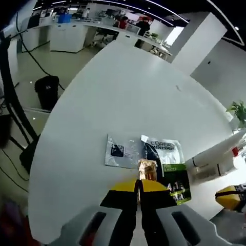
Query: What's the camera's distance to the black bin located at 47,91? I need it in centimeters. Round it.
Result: around 87 cm
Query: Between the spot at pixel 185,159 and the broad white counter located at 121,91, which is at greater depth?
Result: the broad white counter located at 121,91
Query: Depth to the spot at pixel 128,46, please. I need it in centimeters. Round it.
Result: around 71 cm
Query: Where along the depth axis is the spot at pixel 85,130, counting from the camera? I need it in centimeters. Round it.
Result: around 20 cm
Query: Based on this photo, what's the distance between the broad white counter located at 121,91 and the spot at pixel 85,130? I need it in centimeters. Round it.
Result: around 16 cm
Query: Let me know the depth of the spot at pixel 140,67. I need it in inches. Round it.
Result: around 19 in
